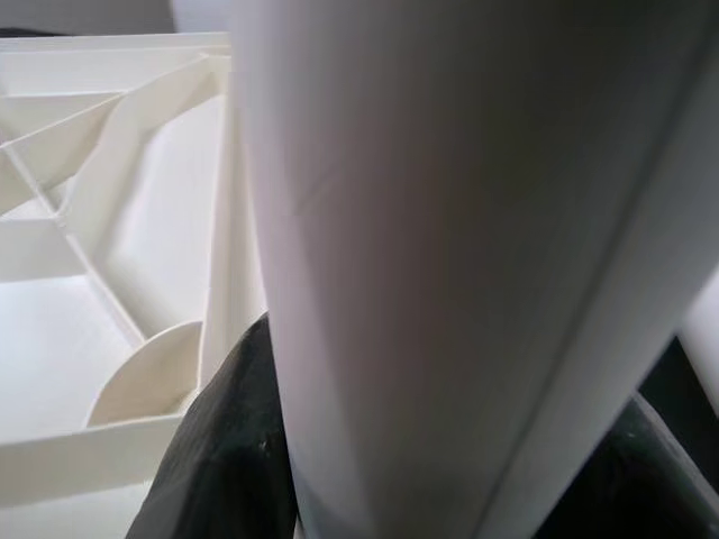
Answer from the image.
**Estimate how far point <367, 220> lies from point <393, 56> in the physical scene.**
0.016 m

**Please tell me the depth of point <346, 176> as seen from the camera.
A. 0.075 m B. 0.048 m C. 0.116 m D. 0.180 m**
B

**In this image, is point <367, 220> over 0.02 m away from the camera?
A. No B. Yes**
B

